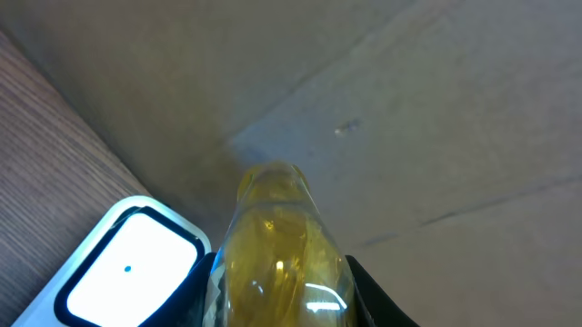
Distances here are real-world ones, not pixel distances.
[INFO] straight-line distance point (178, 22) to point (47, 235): 203 mm
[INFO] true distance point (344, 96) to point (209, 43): 109 mm
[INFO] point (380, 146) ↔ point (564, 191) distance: 107 mm
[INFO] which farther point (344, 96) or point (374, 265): Point (374, 265)
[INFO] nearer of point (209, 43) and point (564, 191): Point (564, 191)
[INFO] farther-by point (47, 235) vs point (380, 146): 37 mm
